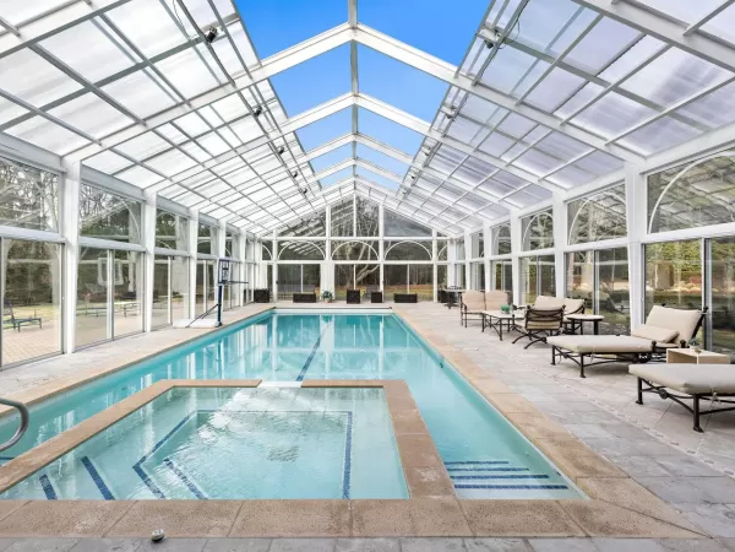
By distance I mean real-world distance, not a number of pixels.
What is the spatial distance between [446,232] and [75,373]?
55.2 feet

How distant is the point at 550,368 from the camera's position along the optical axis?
20.3 ft

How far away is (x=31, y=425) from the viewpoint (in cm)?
416

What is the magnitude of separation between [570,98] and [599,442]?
18.2ft

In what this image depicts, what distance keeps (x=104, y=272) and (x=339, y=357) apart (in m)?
4.78

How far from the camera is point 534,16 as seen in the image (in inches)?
222

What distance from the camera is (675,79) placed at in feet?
18.3

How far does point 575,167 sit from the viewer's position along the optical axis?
916cm

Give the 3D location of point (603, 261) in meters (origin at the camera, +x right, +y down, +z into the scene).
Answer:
(4.72, -0.28, 9.10)

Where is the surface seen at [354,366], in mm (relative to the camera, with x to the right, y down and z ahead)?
(-213, 1453, 7200)

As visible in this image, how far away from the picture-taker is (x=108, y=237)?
328 inches

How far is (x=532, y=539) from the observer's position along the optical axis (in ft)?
6.97

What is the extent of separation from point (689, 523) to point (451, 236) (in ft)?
60.2

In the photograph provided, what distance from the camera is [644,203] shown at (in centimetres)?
770

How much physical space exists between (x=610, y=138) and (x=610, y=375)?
4.03 meters

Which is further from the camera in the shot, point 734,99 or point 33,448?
point 734,99

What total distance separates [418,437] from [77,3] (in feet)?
17.7

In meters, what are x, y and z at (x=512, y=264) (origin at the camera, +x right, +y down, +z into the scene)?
(4.37, -0.35, 13.61)

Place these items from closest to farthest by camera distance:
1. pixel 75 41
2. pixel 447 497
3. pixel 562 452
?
pixel 447 497 < pixel 562 452 < pixel 75 41

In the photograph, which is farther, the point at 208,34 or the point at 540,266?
the point at 540,266

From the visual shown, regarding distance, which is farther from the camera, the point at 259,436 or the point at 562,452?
the point at 259,436

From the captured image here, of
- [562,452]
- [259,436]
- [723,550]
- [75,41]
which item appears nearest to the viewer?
[723,550]

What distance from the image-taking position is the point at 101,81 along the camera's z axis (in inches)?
224
